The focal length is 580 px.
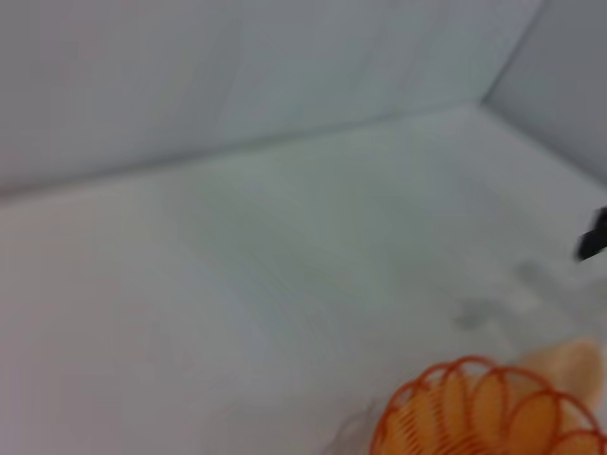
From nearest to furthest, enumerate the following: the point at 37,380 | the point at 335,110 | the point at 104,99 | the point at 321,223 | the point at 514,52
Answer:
the point at 37,380
the point at 104,99
the point at 321,223
the point at 335,110
the point at 514,52

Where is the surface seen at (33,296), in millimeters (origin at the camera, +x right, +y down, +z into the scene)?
(-149, 38, 330)

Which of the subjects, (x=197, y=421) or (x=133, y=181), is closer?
(x=197, y=421)

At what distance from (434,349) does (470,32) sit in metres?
0.44

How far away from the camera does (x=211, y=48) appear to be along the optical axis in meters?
0.42

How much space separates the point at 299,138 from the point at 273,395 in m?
0.32

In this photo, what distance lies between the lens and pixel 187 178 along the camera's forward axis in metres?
0.47

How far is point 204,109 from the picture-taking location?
461 millimetres

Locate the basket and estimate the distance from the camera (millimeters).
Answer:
(493,417), 349 millimeters

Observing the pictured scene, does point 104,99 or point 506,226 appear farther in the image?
point 506,226

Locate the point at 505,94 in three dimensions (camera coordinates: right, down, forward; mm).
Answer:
(307, -200, 856)

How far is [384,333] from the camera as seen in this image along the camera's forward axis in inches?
16.34

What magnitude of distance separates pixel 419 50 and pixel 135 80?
36.3cm

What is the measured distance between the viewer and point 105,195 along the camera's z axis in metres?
0.42

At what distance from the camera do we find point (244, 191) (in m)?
0.49

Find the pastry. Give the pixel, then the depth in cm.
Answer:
(574, 365), 38.7 cm

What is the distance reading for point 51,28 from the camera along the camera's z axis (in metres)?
0.33

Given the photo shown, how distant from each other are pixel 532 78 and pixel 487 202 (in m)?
0.29

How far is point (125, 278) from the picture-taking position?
0.36m
